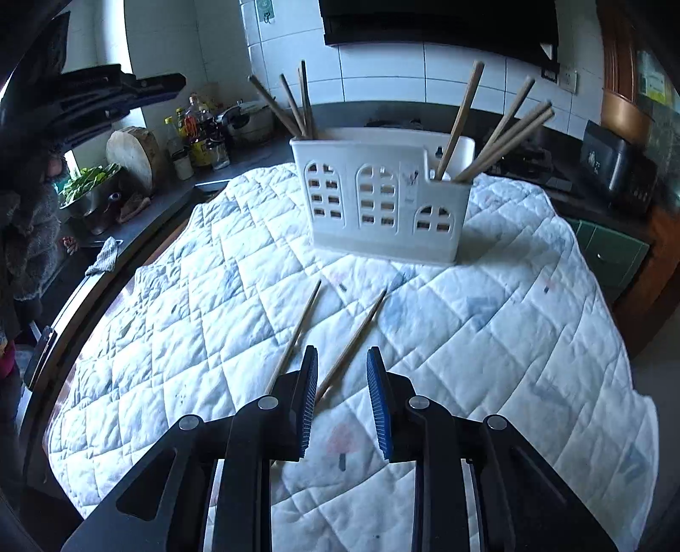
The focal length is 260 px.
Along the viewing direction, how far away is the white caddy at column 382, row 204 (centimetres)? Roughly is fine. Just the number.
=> 26
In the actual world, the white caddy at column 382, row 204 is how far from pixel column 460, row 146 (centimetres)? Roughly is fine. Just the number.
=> 11
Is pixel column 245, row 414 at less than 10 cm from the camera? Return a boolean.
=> true
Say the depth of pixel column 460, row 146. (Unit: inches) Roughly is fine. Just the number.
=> 9
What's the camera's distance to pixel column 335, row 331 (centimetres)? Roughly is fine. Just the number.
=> 25
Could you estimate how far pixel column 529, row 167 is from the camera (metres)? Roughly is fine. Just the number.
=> 0.58
